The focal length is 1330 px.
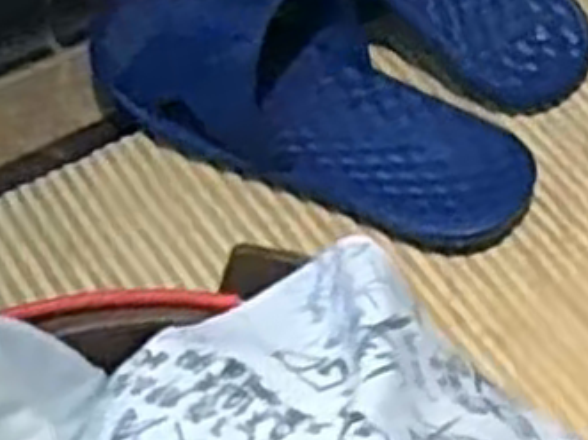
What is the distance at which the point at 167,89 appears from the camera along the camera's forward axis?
72.6 centimetres

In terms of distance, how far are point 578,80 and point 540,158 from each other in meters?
0.061

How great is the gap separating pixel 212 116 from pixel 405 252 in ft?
0.419

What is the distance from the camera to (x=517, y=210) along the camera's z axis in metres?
0.693

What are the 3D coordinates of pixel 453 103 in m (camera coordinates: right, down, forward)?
(0.089, -0.065, 0.740)

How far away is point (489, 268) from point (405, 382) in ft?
1.006

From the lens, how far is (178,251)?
70.4 centimetres

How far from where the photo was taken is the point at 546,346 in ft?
2.133

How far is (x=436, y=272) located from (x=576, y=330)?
7.7 centimetres

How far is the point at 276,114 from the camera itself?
701mm

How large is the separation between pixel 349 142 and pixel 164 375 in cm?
35.0

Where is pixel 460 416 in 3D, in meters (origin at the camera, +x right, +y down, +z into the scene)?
(0.049, 0.057, 0.388)

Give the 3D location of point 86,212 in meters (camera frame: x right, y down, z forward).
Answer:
(-0.109, -0.005, 0.728)

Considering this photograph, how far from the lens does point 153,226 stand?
0.716m

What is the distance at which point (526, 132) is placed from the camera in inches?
28.53

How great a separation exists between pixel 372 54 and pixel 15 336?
369 millimetres

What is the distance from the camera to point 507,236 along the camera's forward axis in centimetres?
68.8

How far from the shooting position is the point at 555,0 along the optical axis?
747 millimetres
